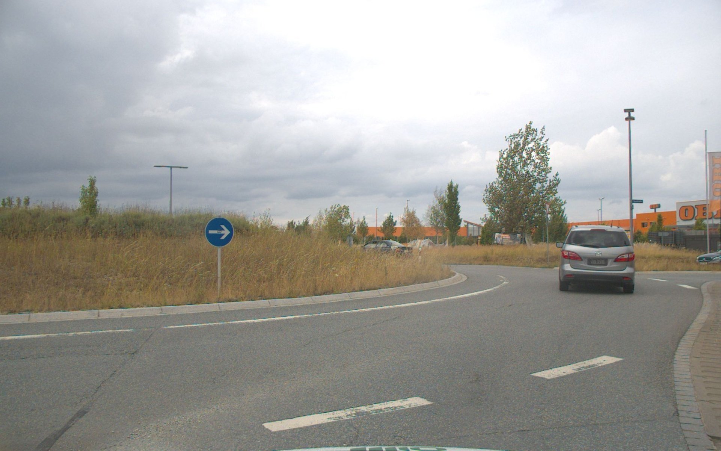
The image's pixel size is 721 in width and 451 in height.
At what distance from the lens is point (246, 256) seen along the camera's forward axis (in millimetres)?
15874

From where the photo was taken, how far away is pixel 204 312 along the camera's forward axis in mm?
10440

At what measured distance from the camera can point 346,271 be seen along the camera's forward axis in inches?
605

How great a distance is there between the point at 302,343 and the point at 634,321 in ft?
17.6

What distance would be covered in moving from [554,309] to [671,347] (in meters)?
3.62

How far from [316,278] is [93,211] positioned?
10.4 metres

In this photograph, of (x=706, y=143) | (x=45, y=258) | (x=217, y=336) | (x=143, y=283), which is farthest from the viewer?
(x=706, y=143)

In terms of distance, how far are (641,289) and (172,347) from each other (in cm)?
1259

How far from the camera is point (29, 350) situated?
7.34 m

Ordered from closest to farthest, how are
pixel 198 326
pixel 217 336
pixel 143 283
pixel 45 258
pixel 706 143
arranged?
1. pixel 217 336
2. pixel 198 326
3. pixel 143 283
4. pixel 45 258
5. pixel 706 143

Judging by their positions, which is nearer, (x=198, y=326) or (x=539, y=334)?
(x=539, y=334)

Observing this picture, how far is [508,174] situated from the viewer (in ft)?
173

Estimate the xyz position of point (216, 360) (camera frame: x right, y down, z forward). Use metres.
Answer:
(-1.70, 1.50, 6.86)

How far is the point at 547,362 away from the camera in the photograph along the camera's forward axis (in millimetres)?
6719

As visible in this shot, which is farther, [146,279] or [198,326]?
[146,279]

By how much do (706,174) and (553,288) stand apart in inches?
1469

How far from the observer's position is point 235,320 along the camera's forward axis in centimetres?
975

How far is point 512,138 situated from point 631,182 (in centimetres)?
2467

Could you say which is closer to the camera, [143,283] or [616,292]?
[143,283]

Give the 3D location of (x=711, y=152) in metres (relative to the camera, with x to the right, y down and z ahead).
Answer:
(26.20, -5.06, 46.04)

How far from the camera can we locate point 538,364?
6.60 metres

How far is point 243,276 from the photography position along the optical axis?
47.1 feet

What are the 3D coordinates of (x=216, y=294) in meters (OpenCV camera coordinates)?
(-2.98, 1.38, 12.04)
